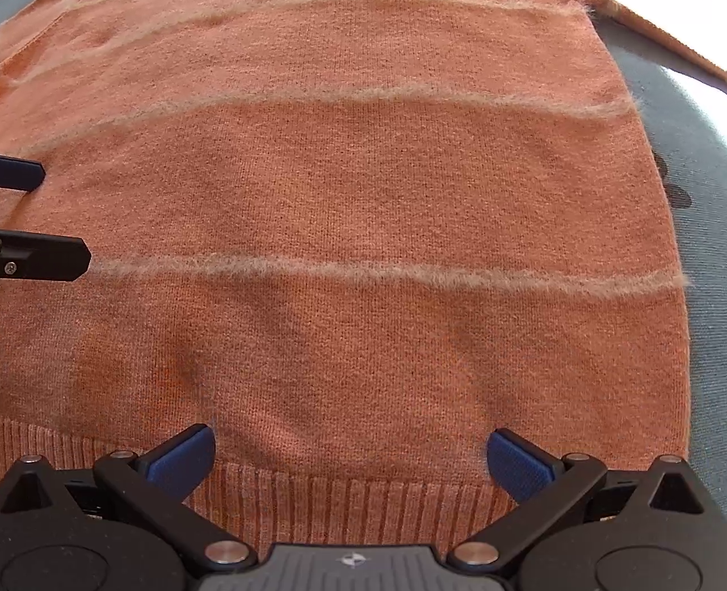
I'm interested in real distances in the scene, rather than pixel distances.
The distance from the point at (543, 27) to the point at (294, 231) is 204 mm.
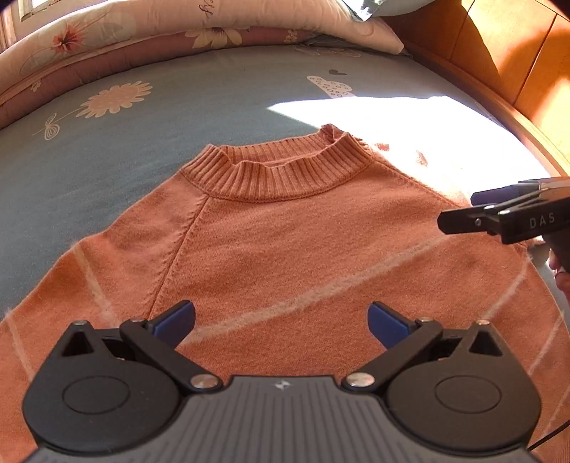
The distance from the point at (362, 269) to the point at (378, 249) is 27 mm.
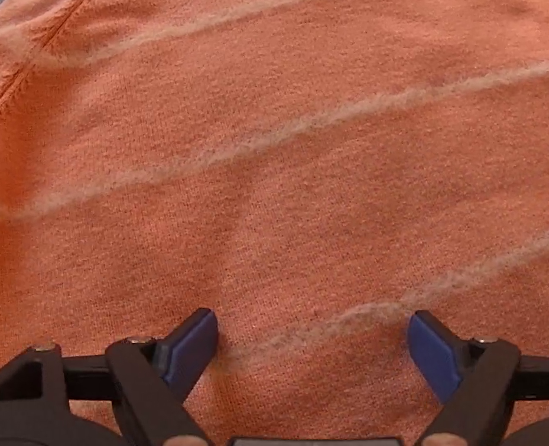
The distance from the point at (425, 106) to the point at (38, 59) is 205 mm.
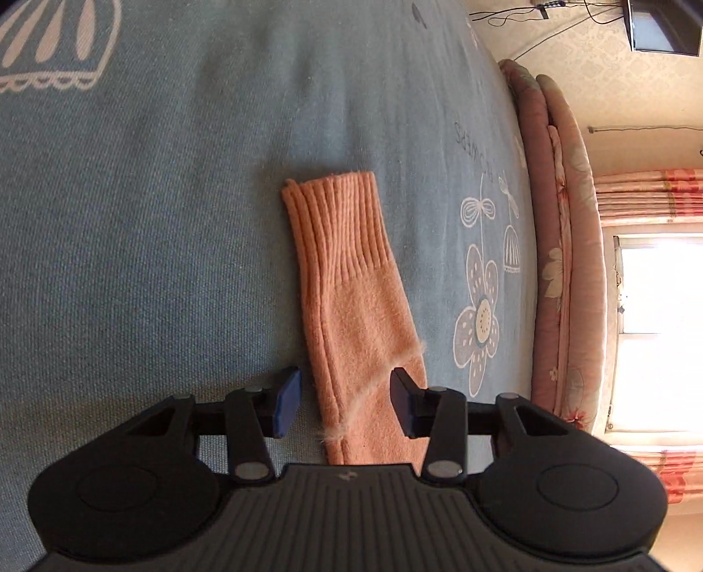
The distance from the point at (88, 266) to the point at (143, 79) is 73 mm.
